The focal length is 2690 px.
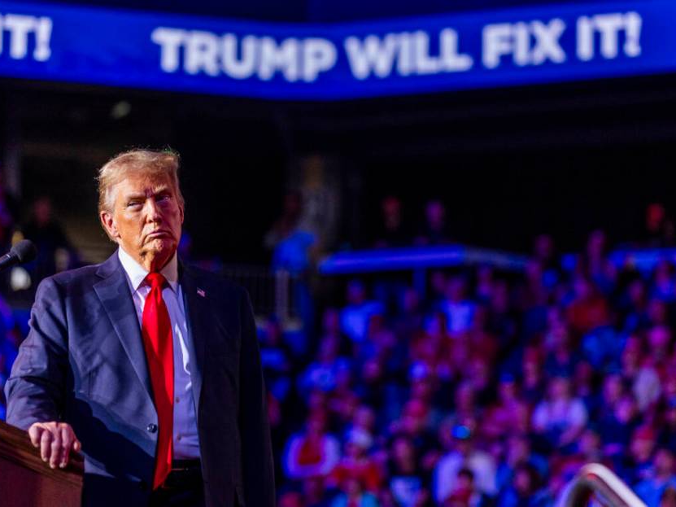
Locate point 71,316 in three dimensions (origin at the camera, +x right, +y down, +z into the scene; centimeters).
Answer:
(-65, 15, 653)

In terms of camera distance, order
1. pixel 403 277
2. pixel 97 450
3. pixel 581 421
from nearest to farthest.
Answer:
1. pixel 97 450
2. pixel 581 421
3. pixel 403 277

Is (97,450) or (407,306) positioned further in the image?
(407,306)

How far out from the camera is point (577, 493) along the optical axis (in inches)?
266

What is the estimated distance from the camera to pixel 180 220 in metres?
6.70

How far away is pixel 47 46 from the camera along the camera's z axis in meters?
26.0

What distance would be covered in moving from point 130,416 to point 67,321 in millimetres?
332

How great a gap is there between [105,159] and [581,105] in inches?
240

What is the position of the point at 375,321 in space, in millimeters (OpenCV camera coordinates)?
(324, 591, 23259)

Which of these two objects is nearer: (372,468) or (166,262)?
(166,262)

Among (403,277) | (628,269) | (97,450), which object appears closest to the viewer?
(97,450)

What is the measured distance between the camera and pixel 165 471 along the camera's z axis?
6335 mm

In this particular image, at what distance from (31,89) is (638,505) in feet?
69.1

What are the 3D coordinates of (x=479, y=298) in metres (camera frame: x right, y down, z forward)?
(1.24, 0.39, 23.54)

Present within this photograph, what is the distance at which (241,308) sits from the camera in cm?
707

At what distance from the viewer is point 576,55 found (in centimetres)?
2555

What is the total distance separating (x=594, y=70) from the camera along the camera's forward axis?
25478 mm

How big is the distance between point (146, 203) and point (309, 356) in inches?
722

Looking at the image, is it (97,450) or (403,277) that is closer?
(97,450)

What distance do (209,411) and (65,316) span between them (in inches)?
16.7

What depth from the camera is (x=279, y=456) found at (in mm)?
21588

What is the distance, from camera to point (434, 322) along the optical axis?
22270 mm

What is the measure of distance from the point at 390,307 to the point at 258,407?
18526 mm
